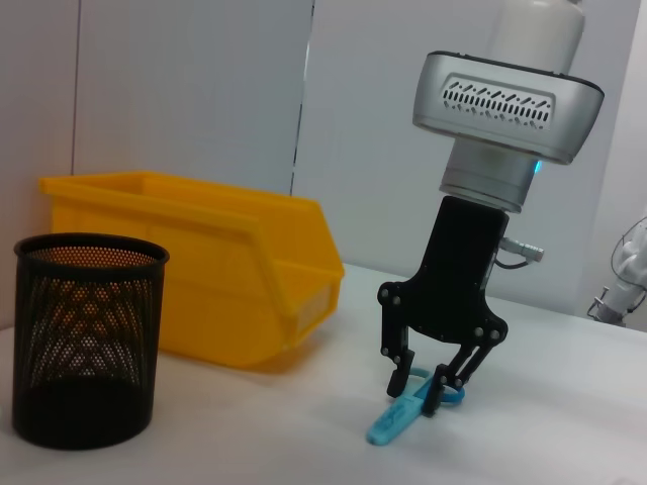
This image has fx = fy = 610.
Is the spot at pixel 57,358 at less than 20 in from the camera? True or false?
true
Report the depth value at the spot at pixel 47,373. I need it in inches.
around 13.2 in
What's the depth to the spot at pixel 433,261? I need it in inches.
around 15.9 in
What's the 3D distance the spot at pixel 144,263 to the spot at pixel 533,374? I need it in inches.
around 13.9 in
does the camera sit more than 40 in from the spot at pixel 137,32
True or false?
false
